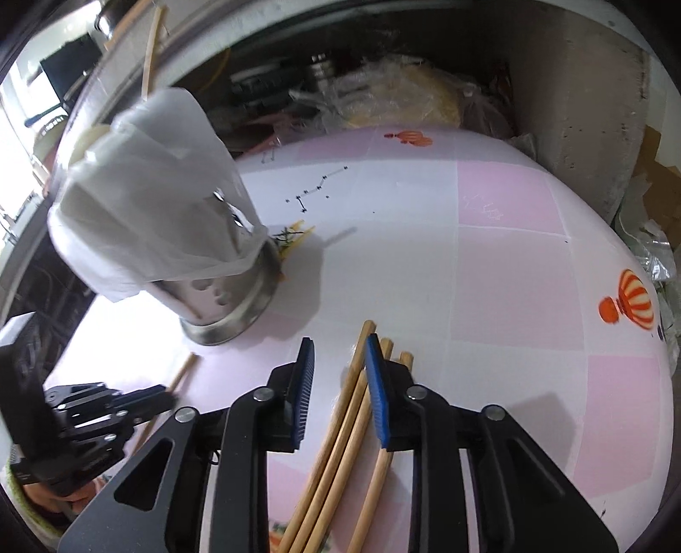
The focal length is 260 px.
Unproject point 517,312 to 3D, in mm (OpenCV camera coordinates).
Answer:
(116, 20, 139)

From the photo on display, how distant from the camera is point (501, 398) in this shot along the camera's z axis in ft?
0.380

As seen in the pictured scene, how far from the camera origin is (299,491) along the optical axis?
0.386ft

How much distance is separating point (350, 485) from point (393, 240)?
17.3 cm

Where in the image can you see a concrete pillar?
(596, 106)

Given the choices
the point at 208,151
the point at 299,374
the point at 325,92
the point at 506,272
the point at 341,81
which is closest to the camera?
the point at 299,374

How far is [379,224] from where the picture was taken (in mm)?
214

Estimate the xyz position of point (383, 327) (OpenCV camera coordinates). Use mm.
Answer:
(29, 30, 164)

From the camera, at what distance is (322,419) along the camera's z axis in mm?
142

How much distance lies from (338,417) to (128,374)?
24.3 cm

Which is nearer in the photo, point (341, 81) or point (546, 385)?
point (546, 385)

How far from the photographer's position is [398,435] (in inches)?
2.57

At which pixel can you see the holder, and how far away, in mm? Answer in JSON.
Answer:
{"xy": [226, 298], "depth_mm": 182}

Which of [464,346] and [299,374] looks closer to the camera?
[299,374]

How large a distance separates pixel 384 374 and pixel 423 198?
0.576 feet

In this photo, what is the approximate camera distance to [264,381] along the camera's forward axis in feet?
0.544

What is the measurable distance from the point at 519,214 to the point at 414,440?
0.201 metres

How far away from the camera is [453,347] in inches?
5.61

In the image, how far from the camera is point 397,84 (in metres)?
0.277
